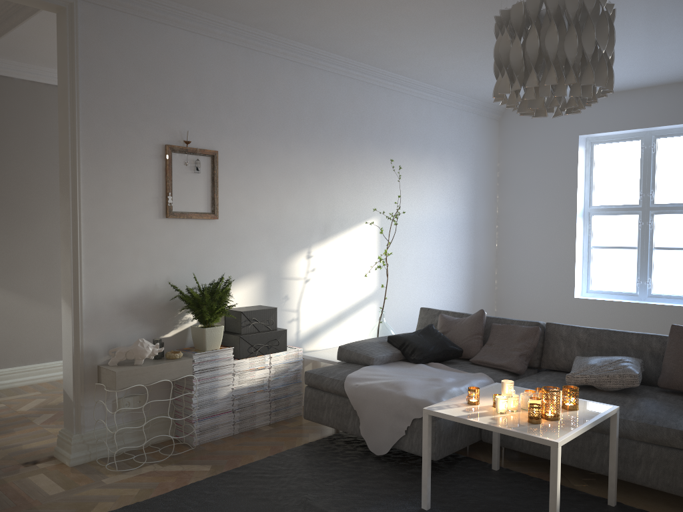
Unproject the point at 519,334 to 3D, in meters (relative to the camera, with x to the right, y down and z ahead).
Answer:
(1.25, 0.48, 4.15)

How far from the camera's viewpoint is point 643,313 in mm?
5824

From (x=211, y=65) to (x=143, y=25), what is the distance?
1.68ft

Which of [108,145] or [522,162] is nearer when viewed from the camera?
[108,145]

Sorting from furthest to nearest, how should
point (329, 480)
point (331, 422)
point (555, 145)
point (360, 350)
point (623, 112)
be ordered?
point (555, 145) > point (623, 112) > point (360, 350) > point (331, 422) > point (329, 480)

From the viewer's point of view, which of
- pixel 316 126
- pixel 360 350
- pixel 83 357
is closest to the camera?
pixel 83 357

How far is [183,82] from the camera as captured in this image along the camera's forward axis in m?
3.87

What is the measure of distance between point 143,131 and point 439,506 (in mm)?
2760

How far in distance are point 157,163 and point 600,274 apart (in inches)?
188

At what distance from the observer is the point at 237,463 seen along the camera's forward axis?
347 cm

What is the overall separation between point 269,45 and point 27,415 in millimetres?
3241

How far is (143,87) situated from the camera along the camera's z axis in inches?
144

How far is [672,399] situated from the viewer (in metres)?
3.30

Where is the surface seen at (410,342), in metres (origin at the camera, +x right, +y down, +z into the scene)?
(0.49, 0.55, 4.22)

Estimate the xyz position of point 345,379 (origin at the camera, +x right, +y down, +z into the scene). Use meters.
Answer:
(0.02, 0.73, 3.80)

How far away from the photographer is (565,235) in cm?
634

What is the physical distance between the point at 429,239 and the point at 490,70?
1.69m

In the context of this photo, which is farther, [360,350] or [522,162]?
[522,162]

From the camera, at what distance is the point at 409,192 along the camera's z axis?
18.6ft

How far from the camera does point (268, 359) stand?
4.14 m

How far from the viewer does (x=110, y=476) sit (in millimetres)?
3269

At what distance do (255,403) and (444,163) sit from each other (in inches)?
129

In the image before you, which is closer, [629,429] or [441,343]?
[629,429]
